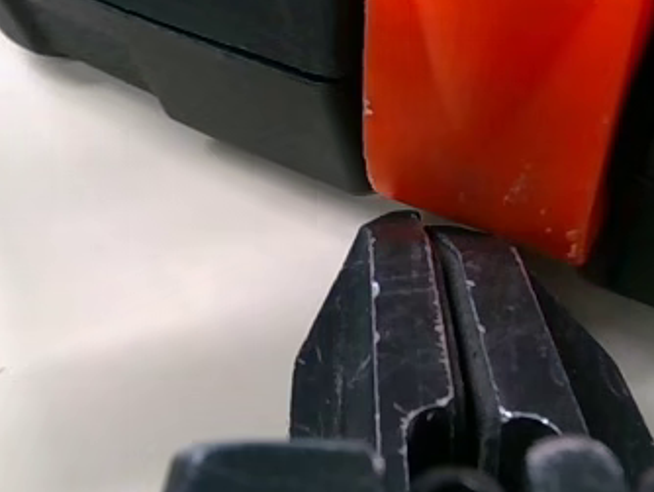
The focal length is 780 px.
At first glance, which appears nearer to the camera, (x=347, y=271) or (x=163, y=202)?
(x=347, y=271)

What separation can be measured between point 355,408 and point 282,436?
3.6 cm

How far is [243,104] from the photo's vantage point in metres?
0.106

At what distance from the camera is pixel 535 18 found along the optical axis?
0.224ft

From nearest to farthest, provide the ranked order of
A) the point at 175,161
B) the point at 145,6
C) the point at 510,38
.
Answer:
1. the point at 510,38
2. the point at 145,6
3. the point at 175,161

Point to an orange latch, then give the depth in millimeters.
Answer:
[508,89], 75 millimeters

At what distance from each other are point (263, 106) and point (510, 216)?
0.121 feet

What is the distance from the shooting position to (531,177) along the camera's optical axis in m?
0.081

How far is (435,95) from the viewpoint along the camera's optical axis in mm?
80

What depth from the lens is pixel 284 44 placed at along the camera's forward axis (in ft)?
0.293

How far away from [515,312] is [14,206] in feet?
0.286

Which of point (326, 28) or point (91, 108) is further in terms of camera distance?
point (91, 108)

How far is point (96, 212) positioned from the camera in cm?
12.3

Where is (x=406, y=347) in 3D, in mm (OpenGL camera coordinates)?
(7, -9, -67)

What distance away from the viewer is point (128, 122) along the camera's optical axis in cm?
13.5

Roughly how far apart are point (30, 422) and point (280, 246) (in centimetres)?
4.1

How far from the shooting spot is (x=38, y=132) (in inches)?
5.35

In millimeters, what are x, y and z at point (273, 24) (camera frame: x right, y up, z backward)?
(-6, 25, -88)
